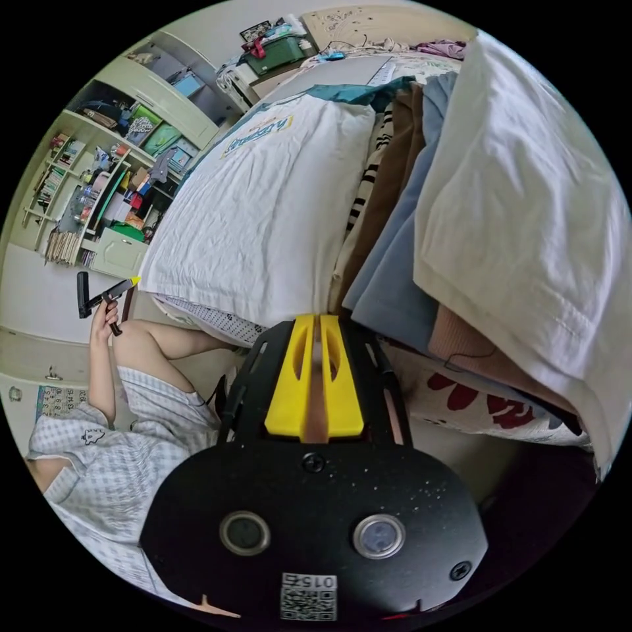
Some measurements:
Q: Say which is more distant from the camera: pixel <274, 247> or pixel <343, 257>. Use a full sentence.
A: Of pixel <274, 247> and pixel <343, 257>, the one farther from the camera is pixel <274, 247>.
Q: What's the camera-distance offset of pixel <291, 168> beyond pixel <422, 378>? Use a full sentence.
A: Pixel <291, 168> is farther from the camera than pixel <422, 378> by 8.6 centimeters.
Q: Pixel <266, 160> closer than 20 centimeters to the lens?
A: No.
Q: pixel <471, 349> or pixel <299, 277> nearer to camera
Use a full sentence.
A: Between pixel <471, 349> and pixel <299, 277>, the one closer to the camera is pixel <471, 349>.
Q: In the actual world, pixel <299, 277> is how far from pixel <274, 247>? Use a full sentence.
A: Pixel <299, 277> and pixel <274, 247> sit about 6.8 centimeters from each other.
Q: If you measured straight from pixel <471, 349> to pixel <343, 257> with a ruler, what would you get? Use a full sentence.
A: The distance separating pixel <471, 349> and pixel <343, 257> is roughly 15.9 centimeters.
